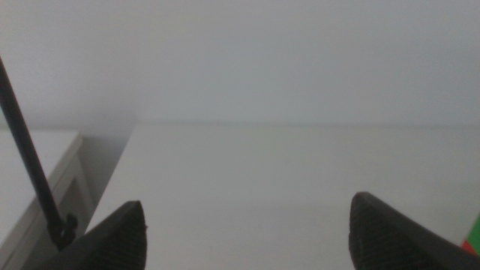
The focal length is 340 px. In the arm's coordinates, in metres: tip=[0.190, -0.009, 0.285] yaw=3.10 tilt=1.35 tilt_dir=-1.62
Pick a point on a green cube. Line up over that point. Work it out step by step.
Green cube: pixel (476, 226)
Where the gripper would land: below the picture
Error right in the picture ~ 0.268 m
Error up in the picture ~ 0.176 m
Picture right, in the arm's axes = (cos(yaw), sin(yaw)) = (cos(3.10), sin(3.10)) = (-0.999, 0.042)
Picture up, in the arm's axes = (-sin(yaw), cos(yaw)) = (-0.042, -0.999)
Move = error right * picture right + error up * picture up = 0.268 * (-0.999, 0.042) + 0.176 * (-0.042, -0.999) = (-0.275, -0.165) m
New position = tip + move = (0.190, -0.009) + (-0.275, -0.165) = (-0.085, -0.174) m
Distance to move = sqrt((-0.275)**2 + (-0.165)**2) = 0.321 m
Lined up already (within 0.02 m)? 0.321 >= 0.02, so no
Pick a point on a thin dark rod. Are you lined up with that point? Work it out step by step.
Thin dark rod: pixel (26, 158)
Where the gripper would land: below the picture
Error right in the picture ~ -0.267 m
Error up in the picture ~ 0.261 m
Picture right, in the arm's axes = (cos(yaw), sin(yaw)) = (cos(3.10), sin(3.10)) = (-0.999, 0.042)
Picture up, in the arm's axes = (-sin(yaw), cos(yaw)) = (-0.042, -0.999)
Move = error right * picture right + error up * picture up = -0.267 * (-0.999, 0.042) + 0.261 * (-0.042, -0.999) = (0.256, -0.272) m
New position = tip + move = (0.190, -0.009) + (0.256, -0.272) = (0.446, -0.281) m
Distance to move = sqrt(0.256**2 + (-0.272)**2) = 0.374 m
Lined up (within 0.02 m)? 0.374 >= 0.02, so no
